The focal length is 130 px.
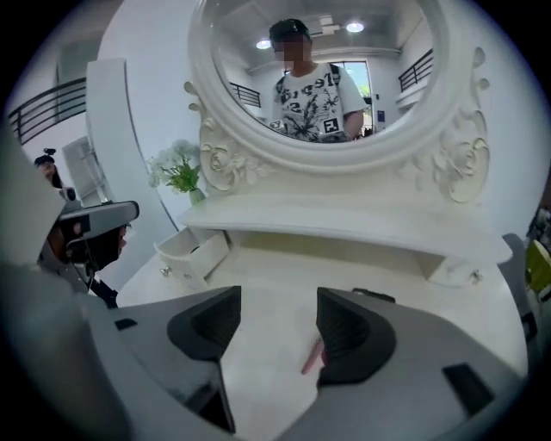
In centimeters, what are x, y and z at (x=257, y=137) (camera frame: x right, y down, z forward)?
(-3.6, -16.1, 21.7)

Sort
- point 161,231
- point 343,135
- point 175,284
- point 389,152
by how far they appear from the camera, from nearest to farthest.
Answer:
point 389,152, point 343,135, point 175,284, point 161,231

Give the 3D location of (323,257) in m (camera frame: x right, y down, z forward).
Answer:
(0.088, 0.066, 0.235)

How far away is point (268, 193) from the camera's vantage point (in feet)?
0.975

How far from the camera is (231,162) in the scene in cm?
28.0

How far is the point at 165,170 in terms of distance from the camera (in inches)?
9.85

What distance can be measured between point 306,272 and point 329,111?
0.291m

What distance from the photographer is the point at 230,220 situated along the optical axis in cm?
22.9

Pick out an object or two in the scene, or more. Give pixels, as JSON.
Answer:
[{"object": "slim pink stick", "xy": [312, 355]}, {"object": "drawer", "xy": [194, 250]}]

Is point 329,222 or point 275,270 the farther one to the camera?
point 275,270

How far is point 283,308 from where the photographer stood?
0.173 meters

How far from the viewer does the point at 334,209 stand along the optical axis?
20.3cm

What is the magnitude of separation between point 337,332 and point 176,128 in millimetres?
612

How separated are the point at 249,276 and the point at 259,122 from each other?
29.7 cm

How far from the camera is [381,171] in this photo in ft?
0.574

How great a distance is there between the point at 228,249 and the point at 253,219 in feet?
0.390

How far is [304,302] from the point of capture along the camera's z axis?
0.575ft
